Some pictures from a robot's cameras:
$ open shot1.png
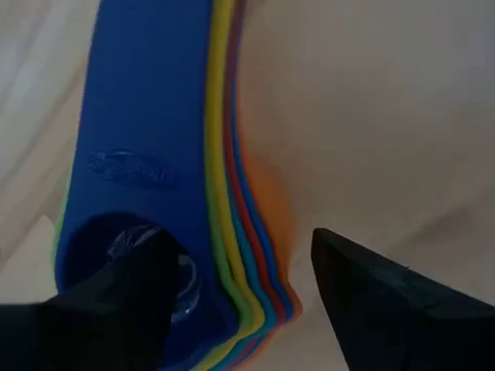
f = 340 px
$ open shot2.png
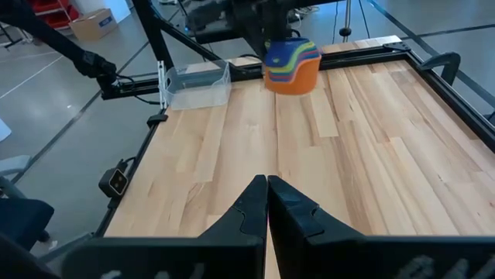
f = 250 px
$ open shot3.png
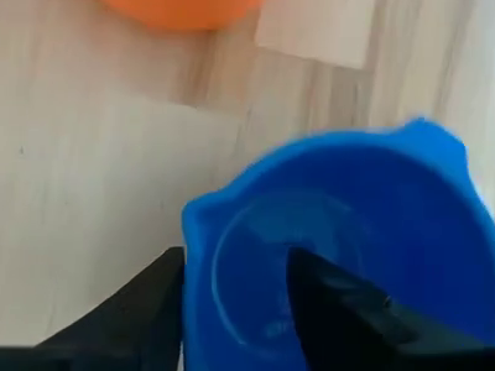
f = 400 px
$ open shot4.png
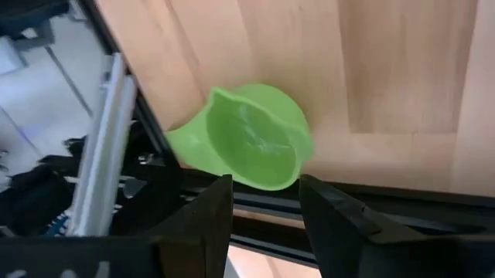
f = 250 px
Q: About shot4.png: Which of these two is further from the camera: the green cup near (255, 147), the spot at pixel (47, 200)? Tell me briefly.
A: The spot at pixel (47, 200) is further.
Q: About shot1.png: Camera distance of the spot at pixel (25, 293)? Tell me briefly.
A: Estimated at 20.2cm.
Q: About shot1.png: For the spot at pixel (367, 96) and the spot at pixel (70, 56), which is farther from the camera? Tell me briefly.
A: The spot at pixel (70, 56) sits farther back.
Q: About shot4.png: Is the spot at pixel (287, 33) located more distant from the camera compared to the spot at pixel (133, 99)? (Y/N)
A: N
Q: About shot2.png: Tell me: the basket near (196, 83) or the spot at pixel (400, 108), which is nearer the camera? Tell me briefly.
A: The spot at pixel (400, 108) sits closer.
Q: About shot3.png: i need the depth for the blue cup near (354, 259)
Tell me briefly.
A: Somewhere near 12.5cm.
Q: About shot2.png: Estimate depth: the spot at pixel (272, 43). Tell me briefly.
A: The camera is 34.0cm from the spot at pixel (272, 43).
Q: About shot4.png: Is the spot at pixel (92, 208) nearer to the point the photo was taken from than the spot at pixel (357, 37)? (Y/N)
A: N
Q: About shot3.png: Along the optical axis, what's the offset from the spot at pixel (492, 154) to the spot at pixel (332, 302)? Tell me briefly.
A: Roughly -8.2cm.
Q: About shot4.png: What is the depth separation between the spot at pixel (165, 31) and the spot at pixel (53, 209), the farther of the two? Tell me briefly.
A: The spot at pixel (53, 209) is 18.5cm farther back.
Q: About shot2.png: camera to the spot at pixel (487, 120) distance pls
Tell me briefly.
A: 49.9cm from the camera.
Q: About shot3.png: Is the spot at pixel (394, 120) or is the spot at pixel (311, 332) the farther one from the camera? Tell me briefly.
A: I think the spot at pixel (394, 120).
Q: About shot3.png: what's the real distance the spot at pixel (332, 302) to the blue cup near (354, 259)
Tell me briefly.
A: I get 4.8cm.
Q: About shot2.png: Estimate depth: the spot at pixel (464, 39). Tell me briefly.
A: Estimated at 269.3cm.
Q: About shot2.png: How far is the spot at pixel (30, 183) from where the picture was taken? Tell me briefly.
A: Somewhere near 197.7cm.
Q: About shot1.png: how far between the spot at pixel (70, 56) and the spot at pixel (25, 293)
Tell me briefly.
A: ~15.0cm
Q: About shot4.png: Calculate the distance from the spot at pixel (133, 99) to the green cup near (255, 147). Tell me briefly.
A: Approximately 11.0cm.
